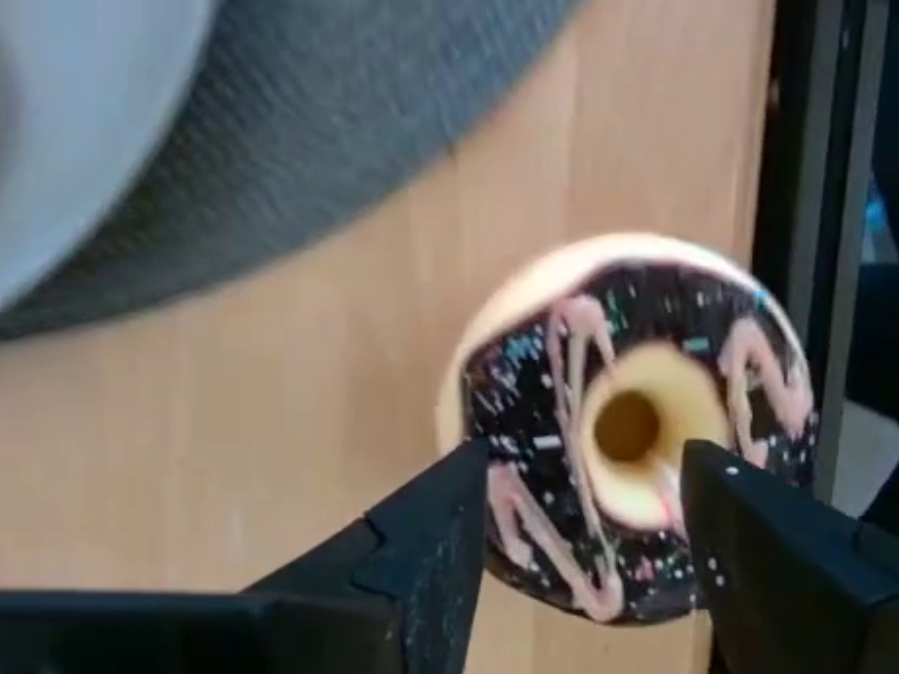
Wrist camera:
Operator: Spin the picture a full turn in its own plane. Which side of the chocolate donut at (x=630, y=424) is the black frame rail at (x=815, y=233) on then, left or right?
A) right
B) left
Robot: A
Operator: Someone who gets it right says the black frame rail at (x=815, y=233) is on which side of the gripper in the camera view, left or right?
A) right
B) left
Robot: A
Operator: Which half of the photo should I crop off to keep the chocolate donut at (x=630, y=424), right or left?
A) right
B) left
Robot: B
